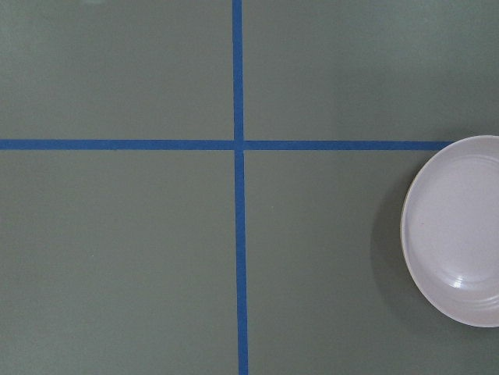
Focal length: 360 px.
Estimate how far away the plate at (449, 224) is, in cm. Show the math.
Actual span ≈ 17.5 cm
Edges: (449, 145), (449, 316)
Span in the image = 316 - 145 = 171 px
Distance = focal length × actual span / span in the image = 360 × 17.5 / 171 = 36.8 cm
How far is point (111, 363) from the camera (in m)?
0.36
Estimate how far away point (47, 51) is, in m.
0.35
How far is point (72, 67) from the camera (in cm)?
35.6
